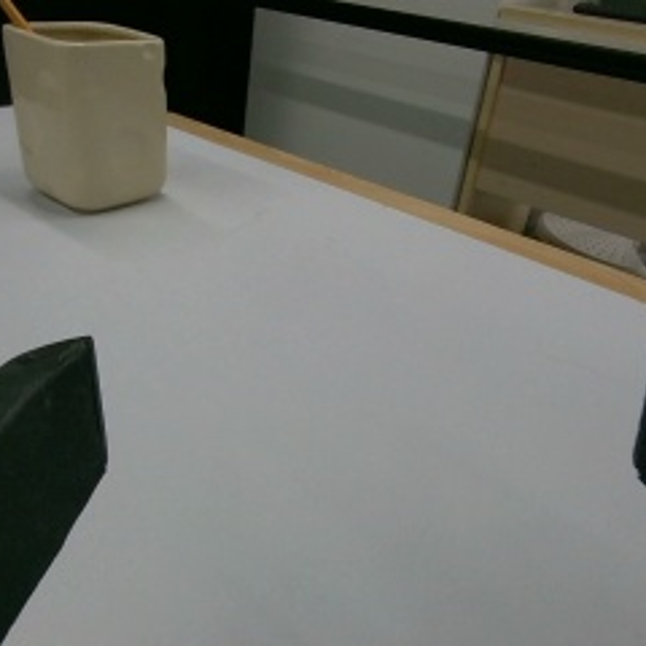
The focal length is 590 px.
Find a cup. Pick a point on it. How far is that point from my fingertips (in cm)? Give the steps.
Where the fingertips would meet: at (365, 356), depth ~ 11.2 cm
Cup: at (84, 65), depth ~ 34.3 cm
Forward = object depth - fingertip depth = 34.3 - 11.2 = 23.1 cm
Right of the fingertips ~ -14.7 cm
Down from the fingertips ~ -15.7 cm
Straight-line distance = sqrt(forward**2 + right**2 + down**2) = sqrt(23.1**2 + (-14.7)**2 + (-15.7)**2) = 31.6 cm
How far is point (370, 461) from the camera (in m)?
0.227
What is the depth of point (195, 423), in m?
0.234
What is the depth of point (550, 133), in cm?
136.6
